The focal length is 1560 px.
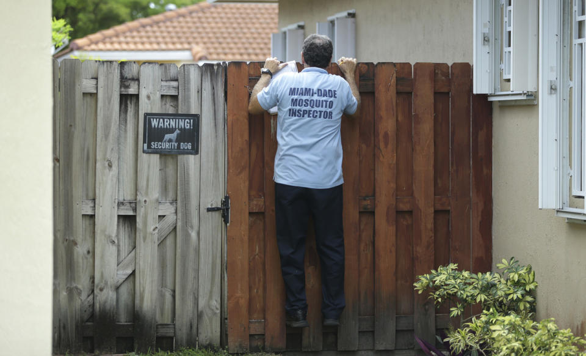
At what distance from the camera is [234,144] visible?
36.4 ft

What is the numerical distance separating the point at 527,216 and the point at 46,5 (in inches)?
186

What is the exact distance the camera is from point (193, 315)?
11.1 m

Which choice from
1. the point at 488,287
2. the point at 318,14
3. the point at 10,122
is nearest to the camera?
the point at 10,122

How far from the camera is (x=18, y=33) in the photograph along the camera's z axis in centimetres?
685

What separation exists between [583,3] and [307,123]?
2242 millimetres

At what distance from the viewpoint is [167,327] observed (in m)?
11.1

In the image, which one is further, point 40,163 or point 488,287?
point 488,287

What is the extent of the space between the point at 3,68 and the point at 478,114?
5.33 meters

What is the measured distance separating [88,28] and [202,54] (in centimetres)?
3489

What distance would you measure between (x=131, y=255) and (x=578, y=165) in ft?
11.0

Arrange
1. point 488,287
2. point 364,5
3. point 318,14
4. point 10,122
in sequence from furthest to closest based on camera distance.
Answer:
point 318,14 → point 364,5 → point 488,287 → point 10,122

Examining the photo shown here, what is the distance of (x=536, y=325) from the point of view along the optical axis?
9.46 meters

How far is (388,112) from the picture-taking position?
1135cm

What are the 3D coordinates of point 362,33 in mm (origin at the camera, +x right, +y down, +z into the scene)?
(905, -1869, 20156)

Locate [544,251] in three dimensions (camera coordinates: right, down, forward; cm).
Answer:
(164, 48, 1015)

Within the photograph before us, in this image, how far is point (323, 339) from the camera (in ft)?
37.5

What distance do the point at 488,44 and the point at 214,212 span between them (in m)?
2.33

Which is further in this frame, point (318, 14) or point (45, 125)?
point (318, 14)

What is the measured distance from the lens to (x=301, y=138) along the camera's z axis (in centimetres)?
1066

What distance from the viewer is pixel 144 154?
11000mm

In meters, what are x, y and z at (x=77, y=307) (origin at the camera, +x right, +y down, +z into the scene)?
(-1.51, 0.91, 10.94)

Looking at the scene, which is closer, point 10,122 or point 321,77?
point 10,122
